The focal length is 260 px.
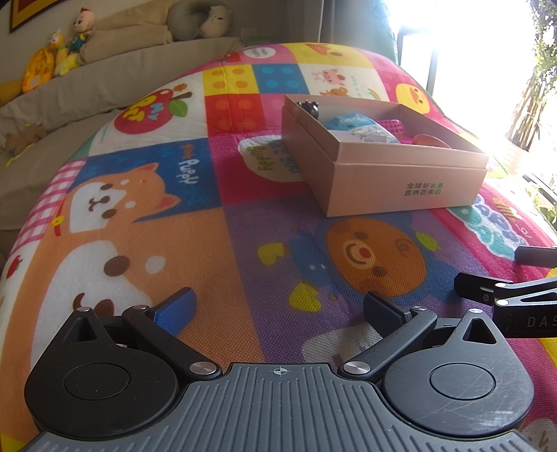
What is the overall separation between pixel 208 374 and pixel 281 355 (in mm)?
77

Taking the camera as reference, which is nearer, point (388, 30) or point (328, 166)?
point (328, 166)

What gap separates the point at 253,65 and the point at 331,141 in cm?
38.2

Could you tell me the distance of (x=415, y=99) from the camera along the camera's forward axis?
0.53 metres

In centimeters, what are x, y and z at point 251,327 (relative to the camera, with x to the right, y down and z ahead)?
(-1.6, 5.6, 14.1)

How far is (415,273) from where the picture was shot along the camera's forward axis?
0.572ft

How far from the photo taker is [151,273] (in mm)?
168

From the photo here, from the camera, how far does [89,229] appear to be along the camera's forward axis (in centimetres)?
19.8

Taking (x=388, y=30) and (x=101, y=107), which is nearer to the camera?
(x=101, y=107)

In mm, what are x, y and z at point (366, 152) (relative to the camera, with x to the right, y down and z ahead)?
(67, -60, 188)

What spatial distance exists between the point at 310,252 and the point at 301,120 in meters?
0.15

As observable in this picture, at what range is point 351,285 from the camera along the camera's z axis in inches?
6.56

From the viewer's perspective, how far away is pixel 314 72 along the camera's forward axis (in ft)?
1.55

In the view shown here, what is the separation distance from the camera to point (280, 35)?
1001 millimetres

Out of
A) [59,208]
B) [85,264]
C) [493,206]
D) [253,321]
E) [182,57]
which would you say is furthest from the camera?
[182,57]

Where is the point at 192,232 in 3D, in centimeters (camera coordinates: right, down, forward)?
(-7.0, 0.2, 20.3)

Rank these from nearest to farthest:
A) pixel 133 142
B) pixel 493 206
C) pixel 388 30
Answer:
pixel 493 206
pixel 133 142
pixel 388 30

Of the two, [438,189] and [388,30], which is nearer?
[438,189]

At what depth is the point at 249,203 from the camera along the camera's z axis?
236 millimetres

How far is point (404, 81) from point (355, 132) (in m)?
0.43

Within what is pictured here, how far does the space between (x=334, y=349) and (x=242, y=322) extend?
5.4cm

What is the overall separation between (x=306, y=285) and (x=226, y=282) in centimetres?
5.2

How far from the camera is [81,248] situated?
17.9cm
